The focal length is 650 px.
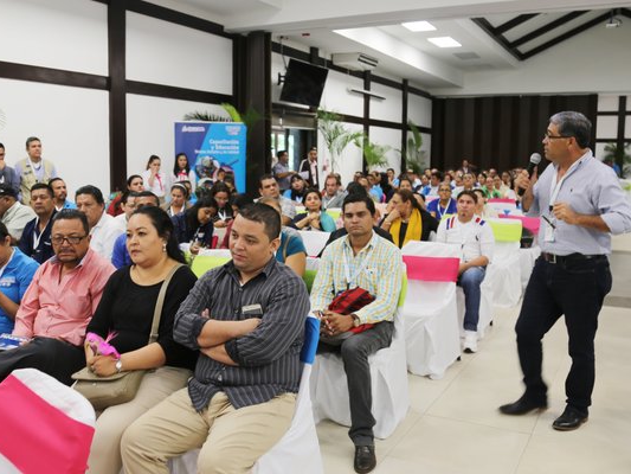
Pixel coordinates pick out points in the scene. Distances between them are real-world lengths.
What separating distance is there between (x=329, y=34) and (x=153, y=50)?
4.12 meters

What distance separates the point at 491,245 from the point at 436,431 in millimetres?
2309

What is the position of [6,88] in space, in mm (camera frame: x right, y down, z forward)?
(-3542, -1703, 7285)

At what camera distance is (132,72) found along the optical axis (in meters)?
9.04

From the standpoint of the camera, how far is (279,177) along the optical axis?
36.8 ft

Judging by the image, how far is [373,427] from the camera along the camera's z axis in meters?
3.41

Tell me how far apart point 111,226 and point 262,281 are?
9.25 feet

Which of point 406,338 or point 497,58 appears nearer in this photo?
point 406,338

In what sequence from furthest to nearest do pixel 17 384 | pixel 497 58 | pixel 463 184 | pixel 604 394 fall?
pixel 497 58 → pixel 463 184 → pixel 604 394 → pixel 17 384

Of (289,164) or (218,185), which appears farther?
(289,164)

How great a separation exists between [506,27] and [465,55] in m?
1.65

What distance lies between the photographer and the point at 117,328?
2637 millimetres

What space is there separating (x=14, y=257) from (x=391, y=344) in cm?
204

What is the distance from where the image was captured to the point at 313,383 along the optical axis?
3.63 m

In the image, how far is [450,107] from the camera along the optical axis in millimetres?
21985

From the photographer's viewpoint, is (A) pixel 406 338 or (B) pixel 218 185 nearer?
(A) pixel 406 338

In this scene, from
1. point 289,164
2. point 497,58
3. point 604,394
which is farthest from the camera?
point 497,58

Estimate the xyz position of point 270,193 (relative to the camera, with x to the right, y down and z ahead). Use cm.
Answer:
(-45, -43, 639)

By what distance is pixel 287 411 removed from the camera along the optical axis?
2361 mm

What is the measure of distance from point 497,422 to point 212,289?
201cm

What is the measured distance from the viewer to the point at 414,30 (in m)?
14.1

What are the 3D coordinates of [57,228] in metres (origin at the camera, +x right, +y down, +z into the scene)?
(-1.18, -0.04, 2.91)

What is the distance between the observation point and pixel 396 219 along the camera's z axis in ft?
18.3
